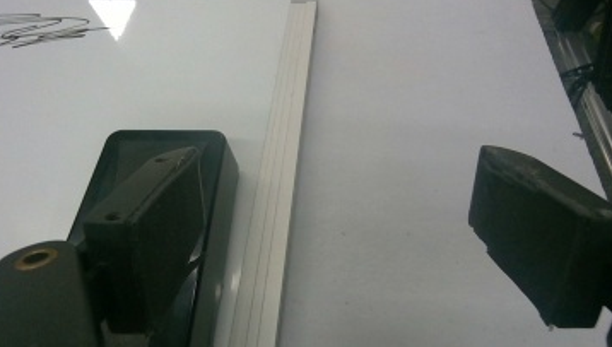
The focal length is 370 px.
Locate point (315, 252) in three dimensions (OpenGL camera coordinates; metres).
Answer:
(0.004, -0.035, -0.164)

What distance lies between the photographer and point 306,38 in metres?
0.221

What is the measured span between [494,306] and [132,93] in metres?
0.209

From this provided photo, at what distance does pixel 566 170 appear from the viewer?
0.598 feet

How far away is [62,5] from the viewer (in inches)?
9.87

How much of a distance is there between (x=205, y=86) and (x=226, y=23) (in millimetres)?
54

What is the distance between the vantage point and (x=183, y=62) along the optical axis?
0.219 m

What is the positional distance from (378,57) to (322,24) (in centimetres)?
4.6

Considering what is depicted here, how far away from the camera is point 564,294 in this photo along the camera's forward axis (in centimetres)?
7.2

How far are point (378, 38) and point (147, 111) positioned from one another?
0.479ft

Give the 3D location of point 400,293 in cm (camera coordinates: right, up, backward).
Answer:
(3.9, -5.0, -15.4)

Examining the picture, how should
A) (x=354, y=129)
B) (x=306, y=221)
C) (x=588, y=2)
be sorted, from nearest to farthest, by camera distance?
(x=306, y=221)
(x=354, y=129)
(x=588, y=2)

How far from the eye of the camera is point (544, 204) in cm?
7.5

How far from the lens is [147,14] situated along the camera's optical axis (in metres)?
0.244

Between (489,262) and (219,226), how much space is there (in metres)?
0.116

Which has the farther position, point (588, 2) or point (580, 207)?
point (588, 2)

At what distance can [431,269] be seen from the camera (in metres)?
0.159

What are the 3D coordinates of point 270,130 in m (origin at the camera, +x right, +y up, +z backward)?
(-0.018, 0.022, -0.187)

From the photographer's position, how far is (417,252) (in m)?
0.163

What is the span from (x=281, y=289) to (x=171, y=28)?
181 mm

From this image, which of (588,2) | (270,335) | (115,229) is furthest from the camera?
(588,2)

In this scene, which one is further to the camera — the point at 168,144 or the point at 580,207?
the point at 168,144

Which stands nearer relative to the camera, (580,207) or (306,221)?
(580,207)
